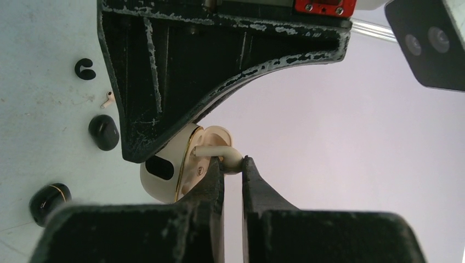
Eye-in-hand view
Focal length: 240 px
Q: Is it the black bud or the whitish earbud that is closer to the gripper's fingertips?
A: The whitish earbud
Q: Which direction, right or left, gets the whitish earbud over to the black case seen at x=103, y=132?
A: Left
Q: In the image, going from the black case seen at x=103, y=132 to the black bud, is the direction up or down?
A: Up
